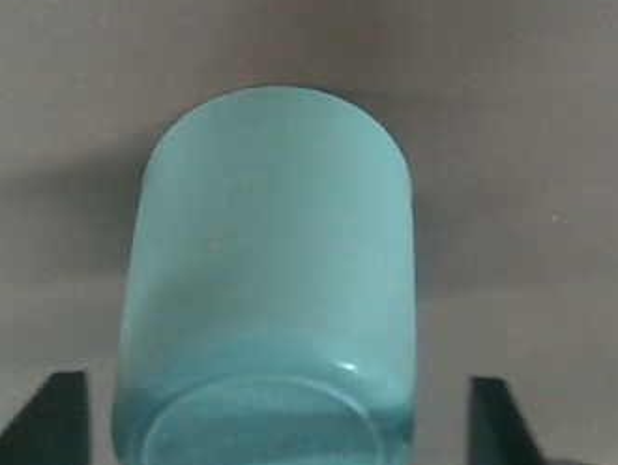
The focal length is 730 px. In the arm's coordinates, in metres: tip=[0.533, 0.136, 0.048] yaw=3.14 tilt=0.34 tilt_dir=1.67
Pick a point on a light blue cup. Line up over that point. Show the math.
Light blue cup: at (263, 415)
Going straight down, the gripper lands at: (284, 400)
Gap right in the picture ~ -0.003 m
Gap up in the picture ~ 0.026 m, ignoring height (the point only appears below the landing spot because of the viewpoint)
Picture right, in the arm's axes = (cos(yaw), sin(yaw)) = (cos(3.14), sin(3.14)) = (-1.000, 0.002)
Picture up, in the arm's axes = (-sin(yaw), cos(yaw)) = (-0.002, -1.000)
Move = gap right * picture right + gap up * picture up = -0.003 * (-1.000, 0.002) + 0.026 * (-0.002, -1.000) = (0.003, -0.026) m
Goal = tip + move = (0.533, 0.136) + (0.003, -0.026) = (0.536, 0.110) m
Distance to move = sqrt(0.003**2 + (-0.026)**2) = 0.026 m
Lined up already (within 0.02 m)? 0.026 >= 0.02, so no
